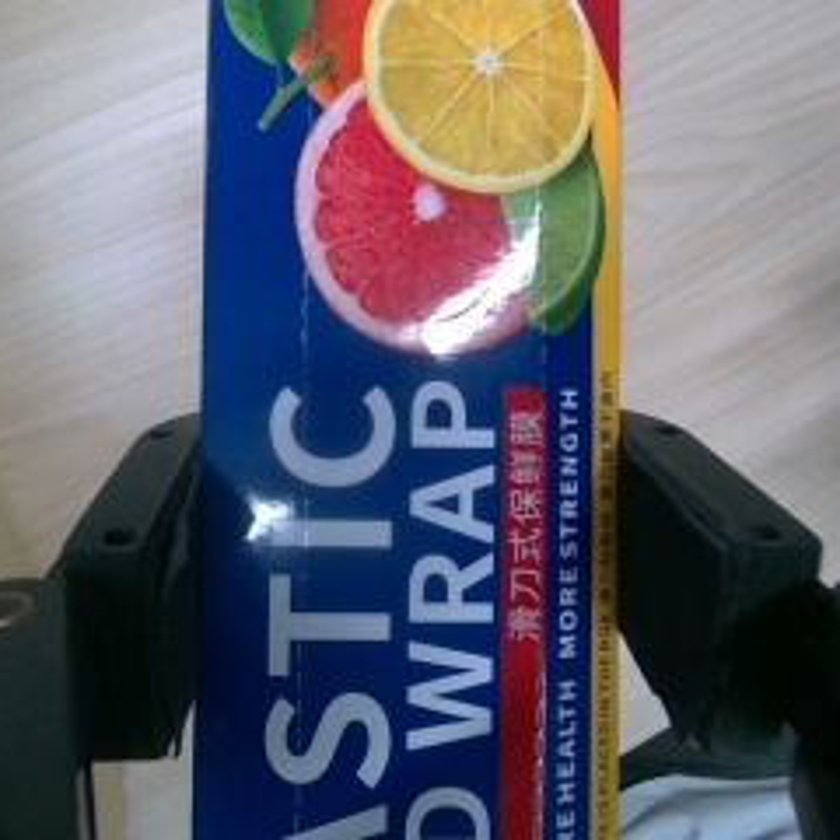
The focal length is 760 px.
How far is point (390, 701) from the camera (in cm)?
8.9
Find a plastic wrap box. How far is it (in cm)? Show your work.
Location: (407, 351)
Edges: (203, 418), (616, 421)
Size in pixels = √((616 − 203)² + (421 − 418)²) = 413 px
Actual size ≈ 4.9 cm
Depth = focal length × actual size / size in pixels = 760 × 4.9 / 413 = 9.0 cm
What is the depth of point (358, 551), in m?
0.089
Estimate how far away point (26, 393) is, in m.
0.305
